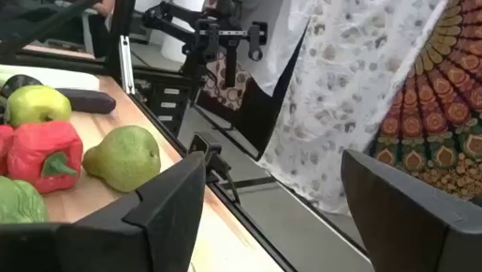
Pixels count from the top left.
* **tool tip to the apple at [37, 103] along axis (cm):** 27
* **fingertip-to-apple at [37, 103] lateral offset (cm):** left 28
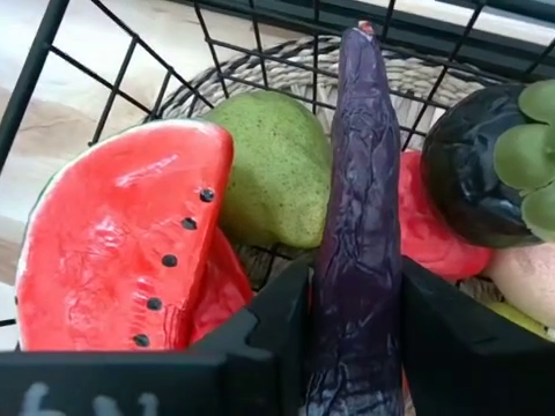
* **tool tip to the eggplant at [475, 201] along axis (cm):** 3
* **fingertip-to-watermelon slice at [121, 275] lateral offset (cm):** left 7
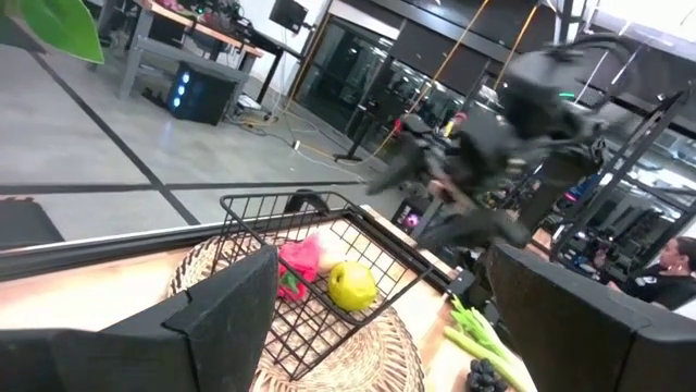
* **tool tip to the round yellow-green fruit at [351, 279] along axis (cm):** 36
* **fingertip-to-round yellow-green fruit at [351, 279] lateral offset (cm):** left 1
